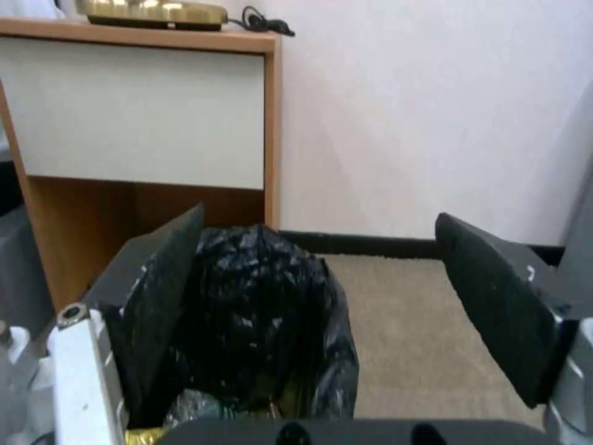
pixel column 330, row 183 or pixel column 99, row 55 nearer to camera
That would be pixel column 99, row 55.

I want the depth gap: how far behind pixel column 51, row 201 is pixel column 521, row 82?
0.224 m.

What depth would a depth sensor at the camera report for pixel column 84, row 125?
Somewhere near 0.409 m.

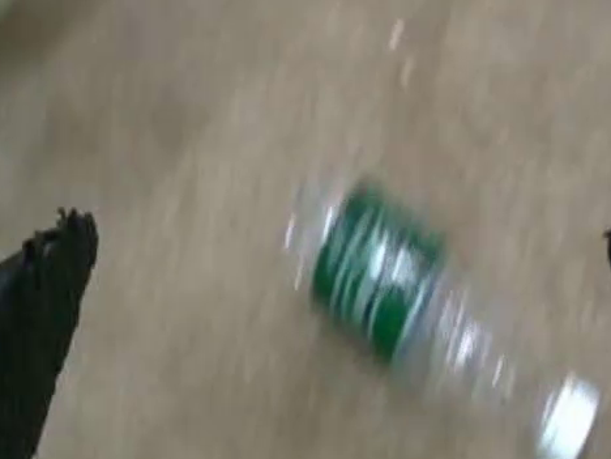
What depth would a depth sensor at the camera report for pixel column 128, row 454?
Somewhere near 0.366 m.

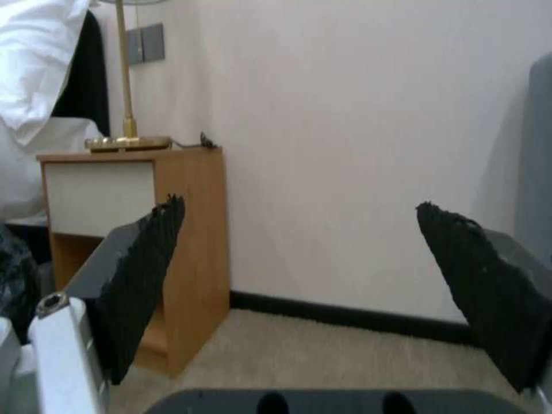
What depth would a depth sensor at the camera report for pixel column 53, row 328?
Somewhere near 0.063 m.

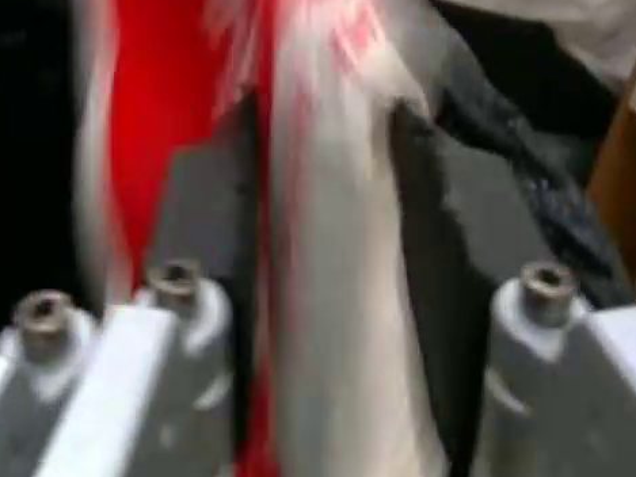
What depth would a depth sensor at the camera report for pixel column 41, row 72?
Somewhere near 0.216 m.

